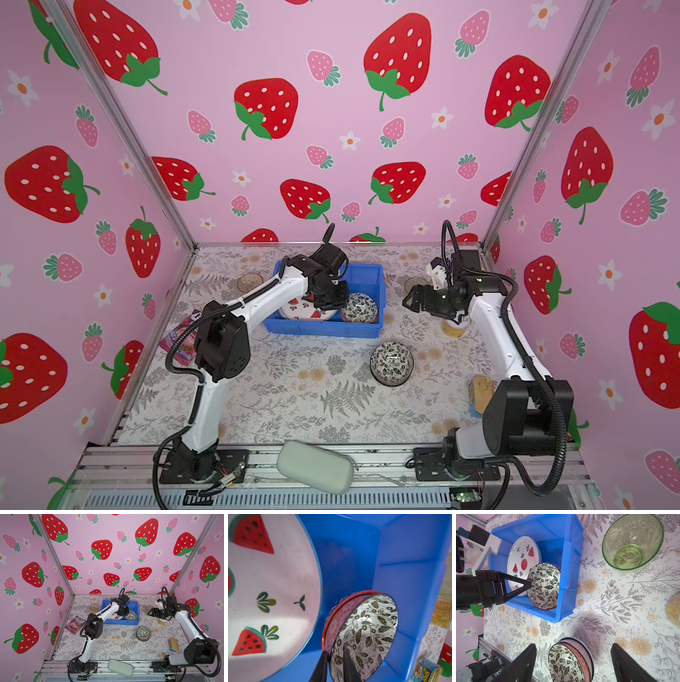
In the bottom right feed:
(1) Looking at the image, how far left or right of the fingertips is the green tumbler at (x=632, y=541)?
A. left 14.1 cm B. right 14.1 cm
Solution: B.
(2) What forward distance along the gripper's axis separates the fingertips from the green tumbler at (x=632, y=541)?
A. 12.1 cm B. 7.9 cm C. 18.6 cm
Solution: C.
